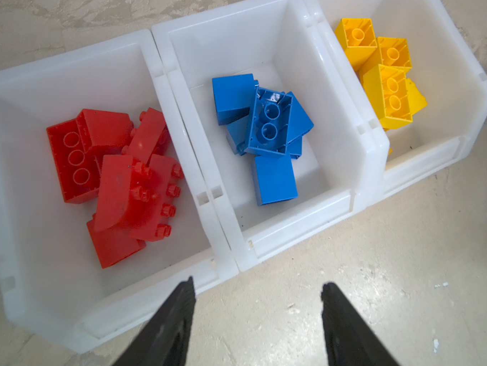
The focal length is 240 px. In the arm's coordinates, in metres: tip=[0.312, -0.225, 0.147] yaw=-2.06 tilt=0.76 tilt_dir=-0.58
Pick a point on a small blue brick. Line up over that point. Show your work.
Small blue brick: pixel (272, 170)
Spot straight below the gripper: (246, 269)
Offset right in the image ≈ 0.020 m
Offset up in the image ≈ 0.073 m
Image right, in the arm's axes = (cos(yaw), sin(yaw)) = (cos(-2.06), sin(-2.06)) = (-0.470, -0.883)
Image up, in the arm's axes = (-sin(yaw), cos(yaw)) = (0.883, -0.470)
Move = offset right · image right + offset up · image up = 0.020 · (-0.470, -0.883) + 0.073 · (0.883, -0.470) = (0.055, -0.052) m
New position = tip + move = (0.312, -0.225) + (0.055, -0.052) = (0.367, -0.277) m
Distance to move = √(0.055² + (-0.052)²) = 0.076 m
Lined up before the move (within 0.02 m)? 0.076 ≥ 0.02, so no
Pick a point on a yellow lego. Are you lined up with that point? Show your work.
Yellow lego: pixel (355, 36)
Spot straight below the gripper: (246, 269)
Offset right in the image ≈ 0.108 m
Offset up in the image ≈ 0.205 m
Image right, in the arm's axes = (cos(yaw), sin(yaw)) = (cos(-2.06), sin(-2.06)) = (-0.470, -0.883)
Image up, in the arm's axes = (-sin(yaw), cos(yaw)) = (0.883, -0.470)
Move = offset right · image right + offset up · image up = 0.108 · (-0.470, -0.883) + 0.205 · (0.883, -0.470) = (0.130, -0.192) m
New position = tip + move = (0.312, -0.225) + (0.130, -0.192) = (0.442, -0.417) m
Distance to move = √(0.130² + (-0.192)²) = 0.232 m
Lined up (within 0.02 m)? 0.232 ≥ 0.02, so no
